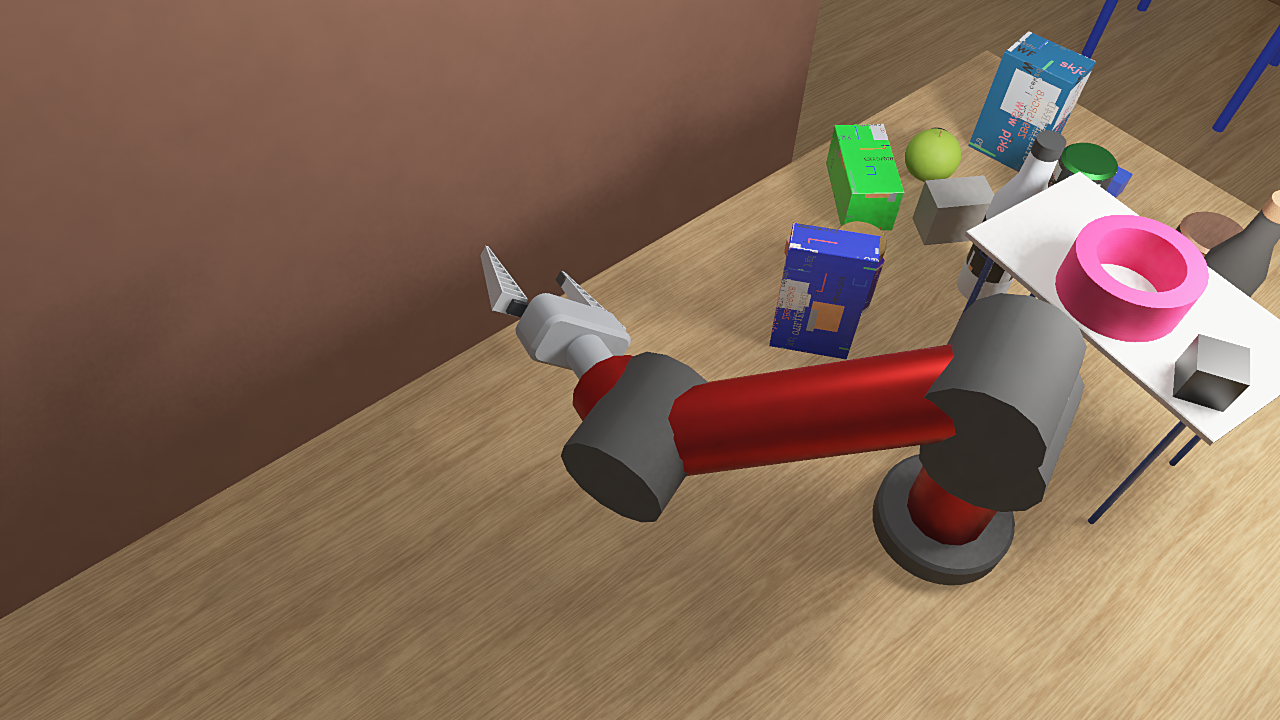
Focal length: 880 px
### Report the depth value at the block near (1212, 372). Use cm. Answer in JSON.
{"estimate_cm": 71.1}

### Give me the depth of the box near (864, 175). Use cm. Answer in JSON.
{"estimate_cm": 111.9}

### which is deeper point (1022, 383) or point (381, 259)
Answer in JSON.
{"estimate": "point (381, 259)"}

### Which lies at the greater depth: point (764, 85) or point (598, 41)? Answer in JSON.
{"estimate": "point (764, 85)"}

### In this picture, how far from the camera is point (930, 122) in cm? Answer in JSON.
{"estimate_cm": 128.4}

### 60cm — is point (931, 217) closer than that to the camera? Answer in JSON.
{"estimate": false}

### How far off is point (181, 228) from whoever took this picture in cm? Answer in JSON.
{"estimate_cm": 110.4}

